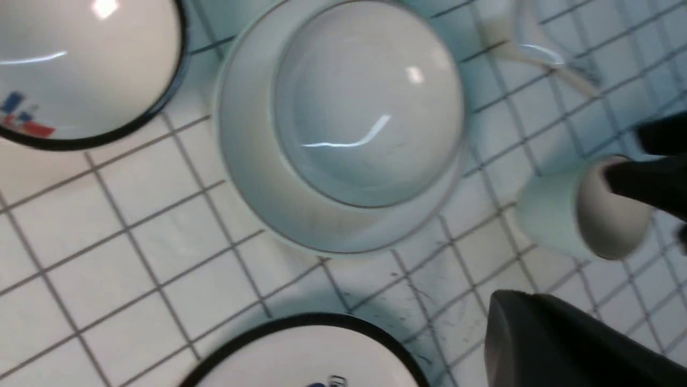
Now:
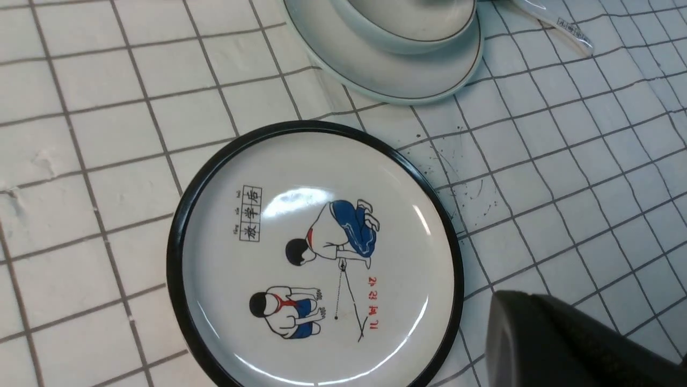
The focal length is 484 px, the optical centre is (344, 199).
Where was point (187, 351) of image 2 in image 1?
out of view
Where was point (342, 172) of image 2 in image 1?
[314, 356]
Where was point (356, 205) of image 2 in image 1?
[329, 383]
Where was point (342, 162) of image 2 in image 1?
[313, 346]
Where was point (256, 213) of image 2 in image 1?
out of view
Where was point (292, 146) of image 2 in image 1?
[255, 350]
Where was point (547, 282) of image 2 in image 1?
out of view
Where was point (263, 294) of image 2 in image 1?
out of view
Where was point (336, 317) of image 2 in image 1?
out of view
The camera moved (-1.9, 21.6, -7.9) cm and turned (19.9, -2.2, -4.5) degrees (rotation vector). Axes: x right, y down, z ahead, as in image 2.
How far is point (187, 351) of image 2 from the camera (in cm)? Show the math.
In image 1: out of view, so can't triangulate
Depth by eye ~ 27.4 cm
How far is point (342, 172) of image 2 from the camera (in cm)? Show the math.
In image 1: (314, 356)
Lens distortion: small
Corrected for the turn = (314, 356) rotated by (-19.9, 2.2, 4.5) degrees = (306, 572)
Disparity in y = 572 - 172 = 400 px
Pixels from centre = 572 - 199 = 373 px
Depth = (focal length * move down - pixels from centre * move ahead) / disparity = (484 * 21.6 - 373 * (-7.9)) / 400 = (10454.4 - (-2946.7)) / 400 = 13401.1 / 400 = 33.5 cm
